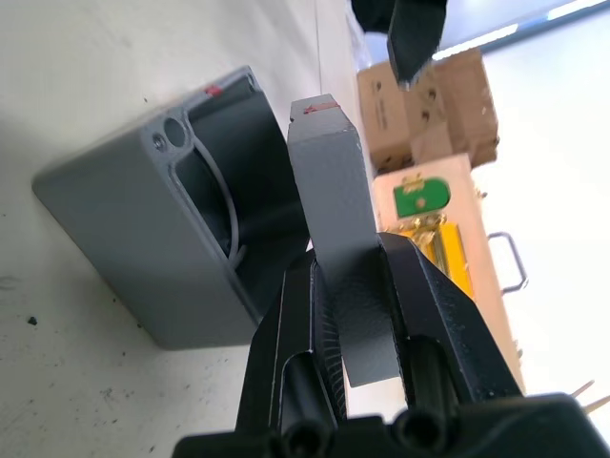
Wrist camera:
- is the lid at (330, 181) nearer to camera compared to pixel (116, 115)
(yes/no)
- yes
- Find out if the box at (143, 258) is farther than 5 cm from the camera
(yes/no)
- yes
